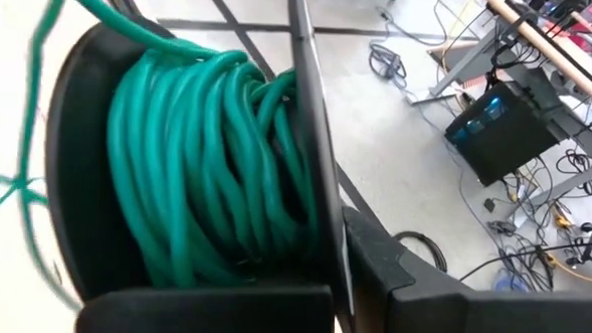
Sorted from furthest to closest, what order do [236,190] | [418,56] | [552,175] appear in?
[418,56] > [552,175] > [236,190]

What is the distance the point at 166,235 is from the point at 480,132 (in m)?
2.27

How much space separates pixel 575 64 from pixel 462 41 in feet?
6.52

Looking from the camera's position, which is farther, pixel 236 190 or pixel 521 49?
pixel 521 49

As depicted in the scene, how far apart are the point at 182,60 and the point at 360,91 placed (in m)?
2.03

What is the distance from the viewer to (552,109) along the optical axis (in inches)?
67.93

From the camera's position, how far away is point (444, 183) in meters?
1.84

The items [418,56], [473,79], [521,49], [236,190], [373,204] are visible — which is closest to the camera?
[236,190]

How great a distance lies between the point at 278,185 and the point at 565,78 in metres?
2.28

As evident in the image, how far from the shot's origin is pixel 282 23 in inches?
81.71

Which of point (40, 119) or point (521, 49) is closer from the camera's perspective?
point (40, 119)

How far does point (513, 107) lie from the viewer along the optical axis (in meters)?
1.82

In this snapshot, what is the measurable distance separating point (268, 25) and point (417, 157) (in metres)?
1.20

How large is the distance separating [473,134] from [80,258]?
2297 mm

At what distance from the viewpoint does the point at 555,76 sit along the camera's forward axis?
1.77 metres

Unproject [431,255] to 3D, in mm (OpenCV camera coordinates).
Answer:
(621, 405, 1465)

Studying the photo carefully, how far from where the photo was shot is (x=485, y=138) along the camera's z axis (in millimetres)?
1974

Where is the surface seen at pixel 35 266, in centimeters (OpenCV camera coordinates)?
(-17.2, 6.6, 22.0)

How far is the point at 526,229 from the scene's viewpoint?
1910mm

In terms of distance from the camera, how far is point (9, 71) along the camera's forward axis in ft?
0.94

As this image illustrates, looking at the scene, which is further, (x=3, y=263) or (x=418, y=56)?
(x=418, y=56)

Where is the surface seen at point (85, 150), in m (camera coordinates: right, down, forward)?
(-0.047, -0.004, 0.074)

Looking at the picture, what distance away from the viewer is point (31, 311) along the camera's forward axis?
207 mm
